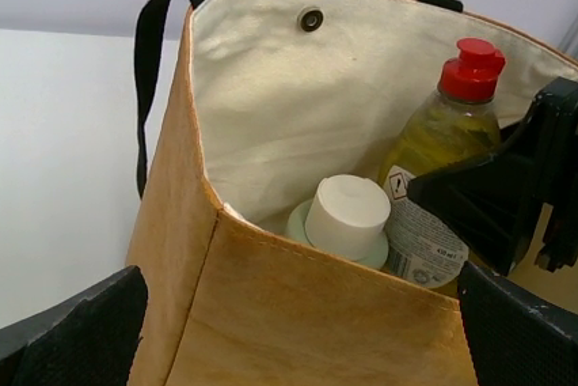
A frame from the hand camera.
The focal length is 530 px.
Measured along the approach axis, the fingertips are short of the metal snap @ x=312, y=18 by 18.3 centimetres.
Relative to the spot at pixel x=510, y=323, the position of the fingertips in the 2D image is higher.
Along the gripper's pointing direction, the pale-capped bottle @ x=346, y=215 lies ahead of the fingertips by 11.8 centimetres.
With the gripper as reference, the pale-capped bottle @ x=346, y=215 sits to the right.
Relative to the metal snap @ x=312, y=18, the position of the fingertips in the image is lower.
